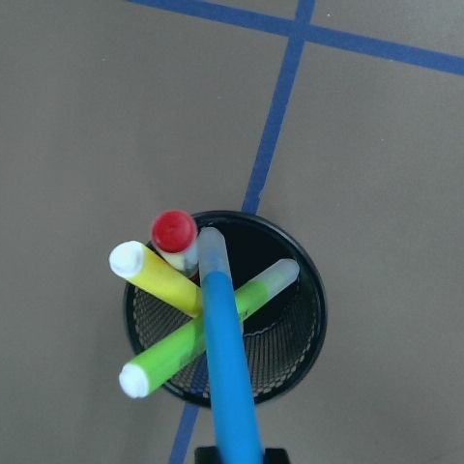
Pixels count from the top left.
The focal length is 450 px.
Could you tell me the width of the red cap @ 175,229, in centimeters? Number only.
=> 1.6
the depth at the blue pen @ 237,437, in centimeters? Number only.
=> 12.9
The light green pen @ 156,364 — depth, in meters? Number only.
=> 0.159
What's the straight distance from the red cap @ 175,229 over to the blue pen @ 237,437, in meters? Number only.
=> 0.068
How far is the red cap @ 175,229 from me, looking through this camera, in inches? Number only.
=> 6.0
